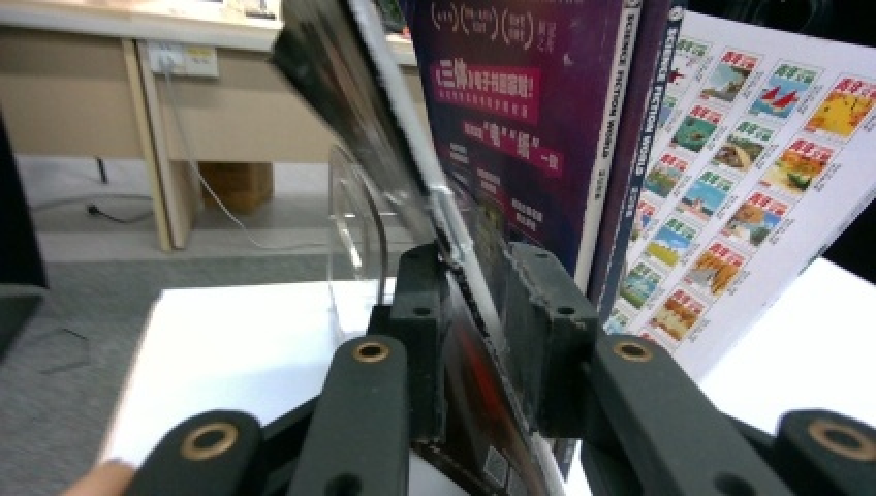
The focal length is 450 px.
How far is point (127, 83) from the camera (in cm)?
123.9
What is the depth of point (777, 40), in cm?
26.7
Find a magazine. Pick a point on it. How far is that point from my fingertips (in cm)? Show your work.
Where the fingertips would meet: at (478, 274), depth ≈ 11.2 cm
Magazine: at (759, 184), depth ≈ 26.6 cm
Ahead = object depth - fingertip depth = 26.6 - 11.2 = 15.4 cm
Right of the fingertips ≈ 18.4 cm
Down from the fingertips ≈ -4.5 cm
Total distance = sqrt(ahead^2 + right^2 + down^2) = sqrt(15.4^2 + 18.4^2 + (-4.5)^2) = 24.4 cm
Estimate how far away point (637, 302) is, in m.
0.31
